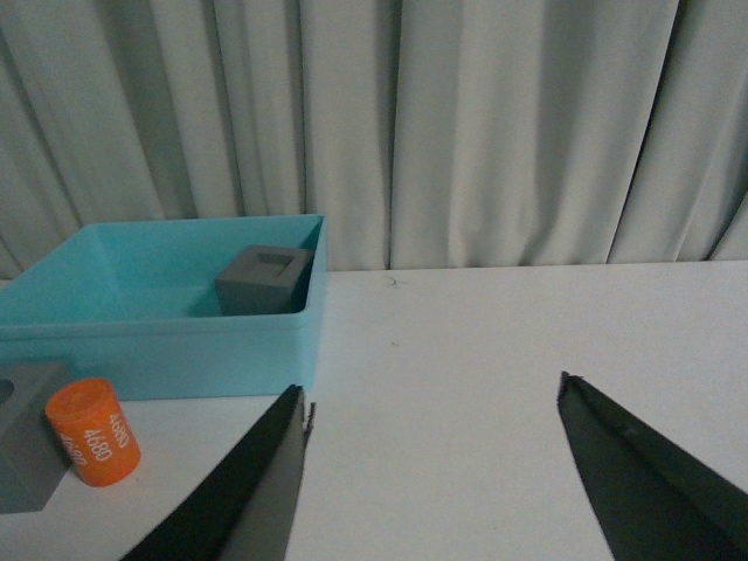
Measured horizontally, which side edge of the photo is a longer distance from the orange cylinder at pixel <84, 411>: left or right? Answer: Right.
If air were blown at the orange cylinder at pixel <84, 411> from the outside inward toward the photo's middle, which way would the orange cylinder at pixel <84, 411> be pushed, right or left? Answer: Right.
Which side of centre would the box at pixel <118, 304> appear on in a copy of this photo wrongly mirrored left-to-right twice, right or left? Answer: Left.
